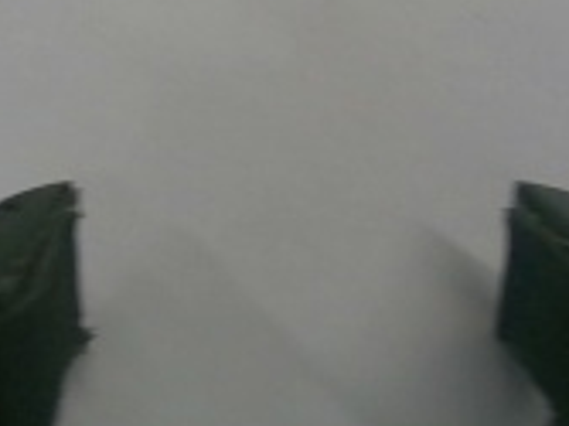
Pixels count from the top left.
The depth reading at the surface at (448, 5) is 14.9 cm.
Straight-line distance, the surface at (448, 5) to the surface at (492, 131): 2.9 cm.
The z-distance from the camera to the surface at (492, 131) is 13.7 cm.
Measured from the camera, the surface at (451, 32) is 14.6 cm away.
